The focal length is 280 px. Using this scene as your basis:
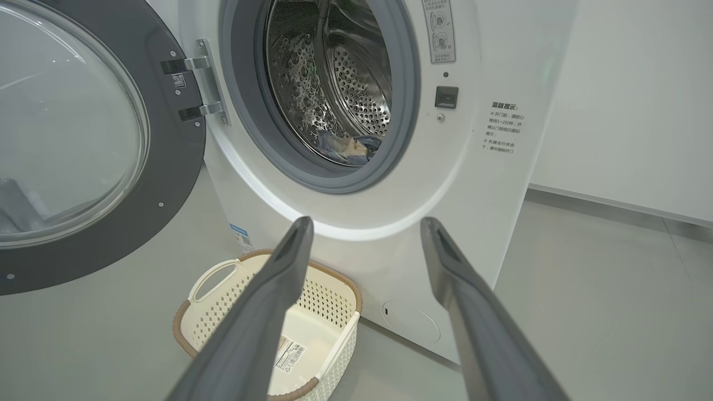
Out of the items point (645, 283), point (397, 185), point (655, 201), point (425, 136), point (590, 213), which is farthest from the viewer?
point (590, 213)

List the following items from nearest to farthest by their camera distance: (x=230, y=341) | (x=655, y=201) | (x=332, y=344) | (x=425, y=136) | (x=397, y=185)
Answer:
(x=230, y=341)
(x=425, y=136)
(x=397, y=185)
(x=332, y=344)
(x=655, y=201)

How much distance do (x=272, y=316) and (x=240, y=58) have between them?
0.46 meters

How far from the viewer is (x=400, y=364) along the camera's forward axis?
524mm

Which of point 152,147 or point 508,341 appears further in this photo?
point 152,147

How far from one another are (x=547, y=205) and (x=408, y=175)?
0.85 meters

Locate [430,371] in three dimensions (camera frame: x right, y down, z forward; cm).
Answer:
(13.9, 28.2, 51.0)

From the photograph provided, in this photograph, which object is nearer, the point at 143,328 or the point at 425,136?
the point at 425,136

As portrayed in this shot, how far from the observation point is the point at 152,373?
52.5 centimetres

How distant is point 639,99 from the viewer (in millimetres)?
670

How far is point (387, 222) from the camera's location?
414 millimetres

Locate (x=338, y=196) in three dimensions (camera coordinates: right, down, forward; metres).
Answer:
(-0.030, -0.043, 0.444)

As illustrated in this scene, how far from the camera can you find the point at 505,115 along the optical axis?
24.9cm

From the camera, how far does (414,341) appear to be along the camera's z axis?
0.53 meters

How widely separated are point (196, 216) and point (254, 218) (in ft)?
1.89

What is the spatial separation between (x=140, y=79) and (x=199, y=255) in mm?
561

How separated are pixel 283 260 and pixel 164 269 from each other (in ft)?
2.87

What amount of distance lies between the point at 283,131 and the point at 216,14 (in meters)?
0.19

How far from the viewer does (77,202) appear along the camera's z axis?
1.172 ft

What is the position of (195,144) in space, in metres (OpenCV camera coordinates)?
(-0.281, -0.135, 0.467)

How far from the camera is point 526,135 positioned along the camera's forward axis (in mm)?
248

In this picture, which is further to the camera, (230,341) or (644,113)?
(644,113)

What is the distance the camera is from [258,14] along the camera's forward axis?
38.1 centimetres
